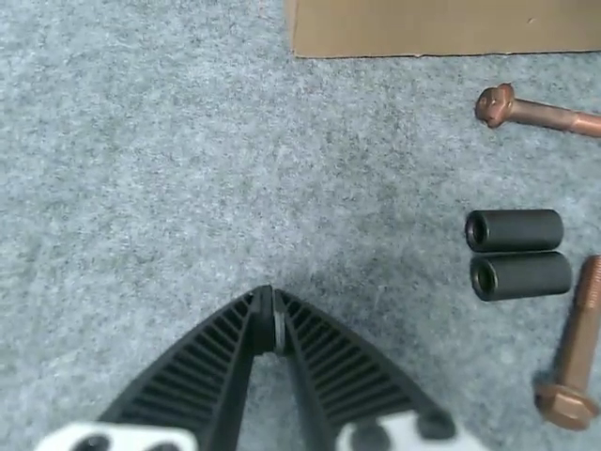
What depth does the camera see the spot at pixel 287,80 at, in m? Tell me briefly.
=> The depth of the spot at pixel 287,80 is 0.212 metres.
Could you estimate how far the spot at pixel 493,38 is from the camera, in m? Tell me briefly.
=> The spot at pixel 493,38 sits 0.221 metres from the camera.
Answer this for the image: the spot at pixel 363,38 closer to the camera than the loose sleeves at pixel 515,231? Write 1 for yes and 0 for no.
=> 0
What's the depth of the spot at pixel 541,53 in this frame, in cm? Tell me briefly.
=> Seen from the camera, the spot at pixel 541,53 lies at a depth of 23.6 centimetres.
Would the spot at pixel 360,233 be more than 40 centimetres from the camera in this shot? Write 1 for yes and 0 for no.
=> 0
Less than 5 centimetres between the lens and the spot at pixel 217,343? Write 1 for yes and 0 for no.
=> 0
